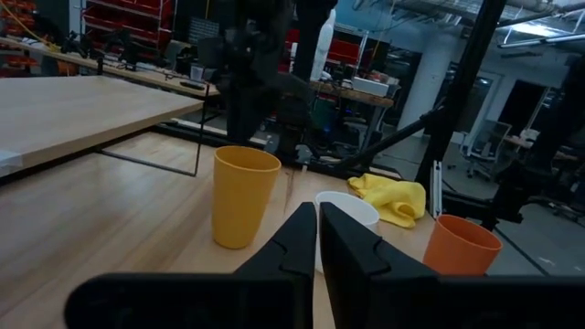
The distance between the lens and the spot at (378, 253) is 2.6 in.
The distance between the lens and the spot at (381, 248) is 2.7 in.
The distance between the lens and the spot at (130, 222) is 15.8 in.
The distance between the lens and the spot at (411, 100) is 197.5 in.
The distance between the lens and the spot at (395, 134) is 30.1 in.
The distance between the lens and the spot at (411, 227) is 23.7 in.
